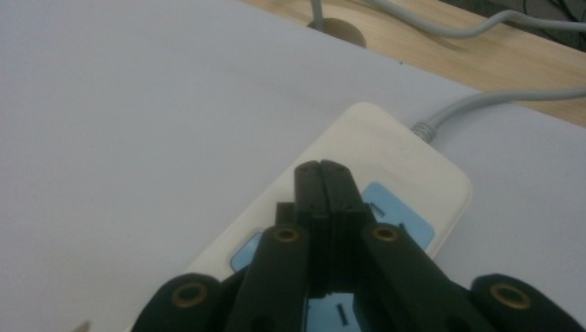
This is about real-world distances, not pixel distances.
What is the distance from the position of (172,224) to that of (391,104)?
0.469ft

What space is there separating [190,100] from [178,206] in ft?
0.21

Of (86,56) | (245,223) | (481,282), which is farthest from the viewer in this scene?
(86,56)

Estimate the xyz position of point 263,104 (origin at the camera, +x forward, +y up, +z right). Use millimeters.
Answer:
(177, 36, -17)

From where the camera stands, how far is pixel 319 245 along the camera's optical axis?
0.08m

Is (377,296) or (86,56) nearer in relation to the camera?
(377,296)

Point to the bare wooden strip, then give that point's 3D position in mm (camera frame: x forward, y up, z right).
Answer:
(483, 61), at (234, 82, 150)

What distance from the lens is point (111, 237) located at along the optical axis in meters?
0.14

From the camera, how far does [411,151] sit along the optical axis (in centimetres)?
14.1

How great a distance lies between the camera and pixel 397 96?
188 millimetres

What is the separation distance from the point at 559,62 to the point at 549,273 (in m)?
0.18

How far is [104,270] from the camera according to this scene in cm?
13.8

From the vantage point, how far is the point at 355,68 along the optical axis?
193mm

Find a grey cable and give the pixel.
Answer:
(483, 101)

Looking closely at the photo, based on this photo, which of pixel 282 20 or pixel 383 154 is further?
pixel 282 20

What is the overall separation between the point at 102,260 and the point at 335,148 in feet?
0.39

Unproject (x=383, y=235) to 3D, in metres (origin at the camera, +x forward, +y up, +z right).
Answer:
(0.073, -0.017, 0.022)

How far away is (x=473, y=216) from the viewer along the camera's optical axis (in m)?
0.16

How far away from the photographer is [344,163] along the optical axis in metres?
0.14
